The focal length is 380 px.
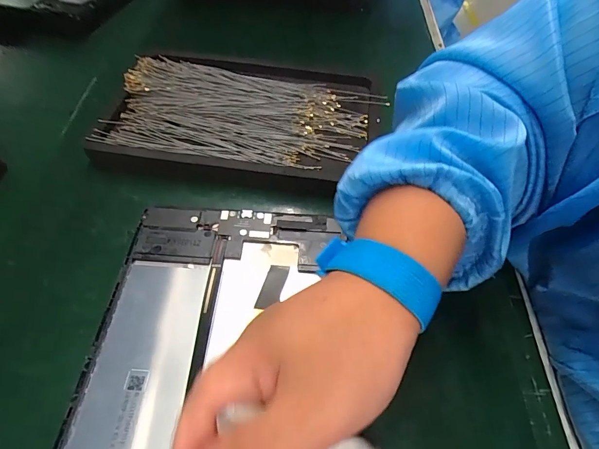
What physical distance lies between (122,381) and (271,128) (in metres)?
0.230

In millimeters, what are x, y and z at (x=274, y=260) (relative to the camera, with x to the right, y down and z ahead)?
(-16, 24, 254)

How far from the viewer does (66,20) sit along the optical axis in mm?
471

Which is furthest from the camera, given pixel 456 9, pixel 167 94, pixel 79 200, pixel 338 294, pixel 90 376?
pixel 456 9

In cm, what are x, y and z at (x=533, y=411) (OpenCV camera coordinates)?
(14.0, 11.1, 22.7)

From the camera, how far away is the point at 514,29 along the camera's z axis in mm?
186

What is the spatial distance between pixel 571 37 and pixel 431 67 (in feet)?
0.220

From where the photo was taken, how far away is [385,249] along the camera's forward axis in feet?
0.540

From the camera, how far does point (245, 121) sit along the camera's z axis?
1.135ft

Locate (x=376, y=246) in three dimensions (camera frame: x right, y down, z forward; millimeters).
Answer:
(34, 10, 168)

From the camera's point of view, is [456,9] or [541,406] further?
[456,9]

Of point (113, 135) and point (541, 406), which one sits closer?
point (541, 406)

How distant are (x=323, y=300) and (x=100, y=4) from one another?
1.763 feet

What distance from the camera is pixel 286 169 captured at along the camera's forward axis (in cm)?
31.0

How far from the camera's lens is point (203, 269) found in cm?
25.0

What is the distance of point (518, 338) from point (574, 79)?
163 millimetres

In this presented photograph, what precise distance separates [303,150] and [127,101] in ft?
0.590

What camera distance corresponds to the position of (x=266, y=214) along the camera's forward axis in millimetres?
271

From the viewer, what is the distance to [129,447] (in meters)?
0.192

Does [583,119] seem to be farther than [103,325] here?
No

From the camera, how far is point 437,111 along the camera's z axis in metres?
0.190

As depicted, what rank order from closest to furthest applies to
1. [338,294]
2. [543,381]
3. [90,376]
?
[338,294], [90,376], [543,381]

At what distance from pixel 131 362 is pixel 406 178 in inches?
7.06
